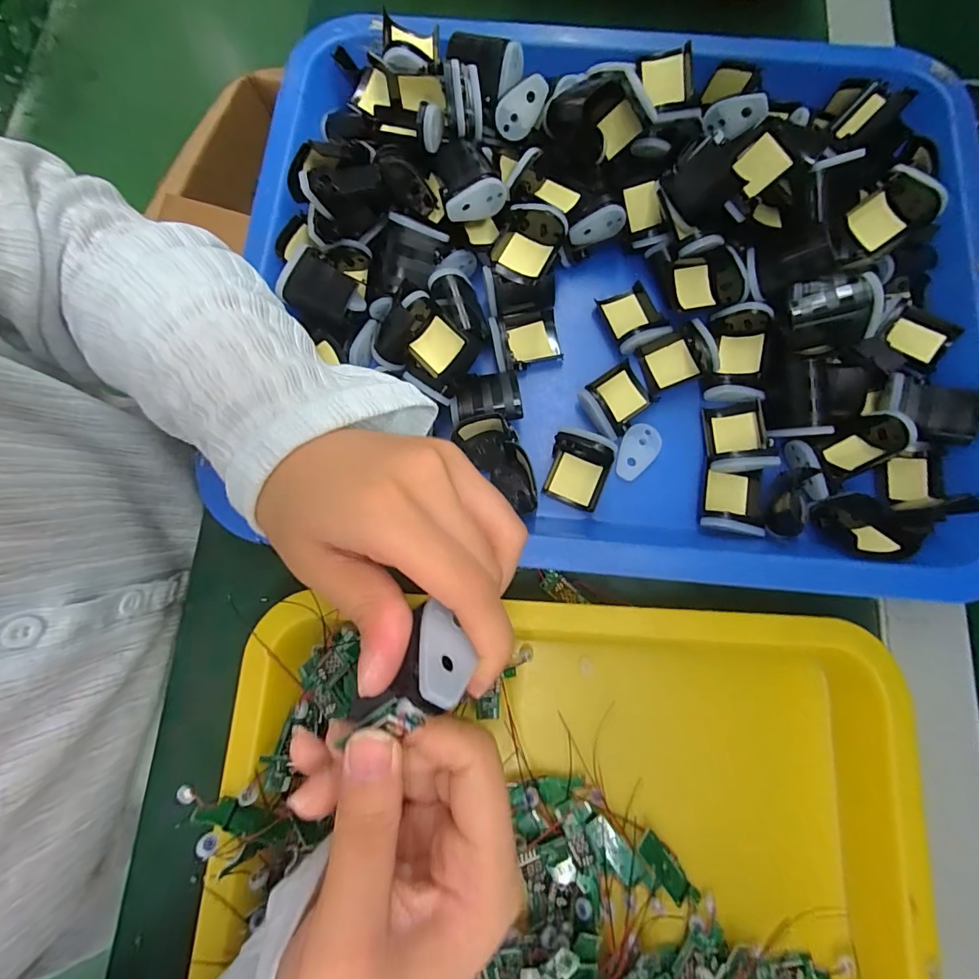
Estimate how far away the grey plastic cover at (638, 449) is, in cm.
27.7
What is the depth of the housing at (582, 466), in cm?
26.8
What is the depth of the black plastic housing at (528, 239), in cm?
27.2
